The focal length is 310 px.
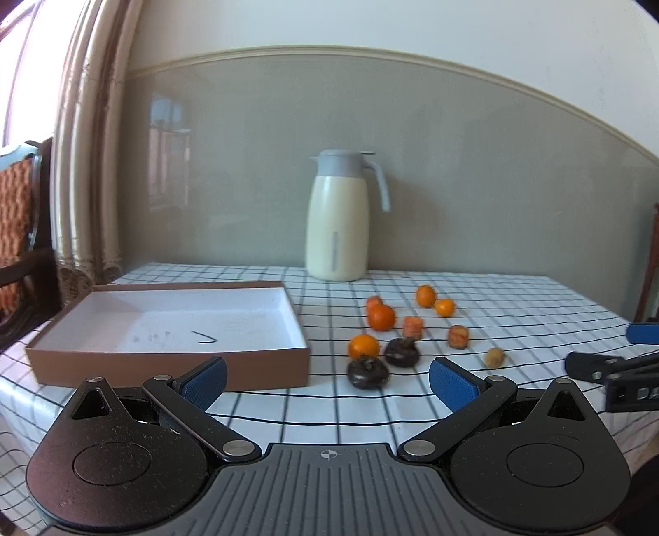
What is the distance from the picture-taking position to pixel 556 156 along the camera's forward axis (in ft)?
2.269

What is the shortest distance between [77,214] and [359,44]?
0.836 m

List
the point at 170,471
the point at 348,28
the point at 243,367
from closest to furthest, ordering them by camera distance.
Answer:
the point at 170,471 → the point at 243,367 → the point at 348,28

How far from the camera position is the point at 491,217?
747 millimetres

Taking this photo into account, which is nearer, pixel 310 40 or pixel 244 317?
pixel 244 317

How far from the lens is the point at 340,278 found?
645mm

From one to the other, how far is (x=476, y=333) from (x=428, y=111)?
0.563 metres

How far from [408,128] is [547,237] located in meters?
0.535

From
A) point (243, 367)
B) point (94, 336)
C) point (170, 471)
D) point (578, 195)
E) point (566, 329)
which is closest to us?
point (170, 471)

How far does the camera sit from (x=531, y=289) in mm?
656

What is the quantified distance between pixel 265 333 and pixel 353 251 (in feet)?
0.965

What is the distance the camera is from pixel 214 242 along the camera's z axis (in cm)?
74.8

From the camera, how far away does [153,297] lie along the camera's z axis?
1.444 ft

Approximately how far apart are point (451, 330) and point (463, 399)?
0.319 meters

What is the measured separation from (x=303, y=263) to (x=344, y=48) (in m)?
0.576

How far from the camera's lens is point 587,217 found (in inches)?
29.37

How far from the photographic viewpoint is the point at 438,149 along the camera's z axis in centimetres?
69.5

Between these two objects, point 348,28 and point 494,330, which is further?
point 348,28

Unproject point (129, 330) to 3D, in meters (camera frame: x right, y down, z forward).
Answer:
(-0.287, 0.066, 0.374)

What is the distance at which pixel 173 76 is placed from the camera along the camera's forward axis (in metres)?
0.614

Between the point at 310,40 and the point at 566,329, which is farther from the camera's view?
the point at 310,40

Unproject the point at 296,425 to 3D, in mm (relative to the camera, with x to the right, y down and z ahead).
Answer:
(-29, 124, 252)

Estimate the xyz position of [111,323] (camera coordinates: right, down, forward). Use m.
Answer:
(-0.332, 0.059, 0.383)
